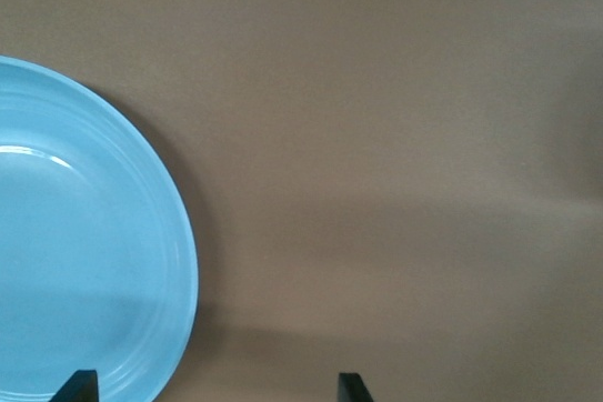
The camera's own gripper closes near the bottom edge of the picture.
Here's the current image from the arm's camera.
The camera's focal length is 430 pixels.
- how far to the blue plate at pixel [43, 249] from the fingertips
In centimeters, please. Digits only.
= 12.2
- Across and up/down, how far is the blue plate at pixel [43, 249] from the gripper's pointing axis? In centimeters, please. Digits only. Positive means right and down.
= [-9.6, -4.2]
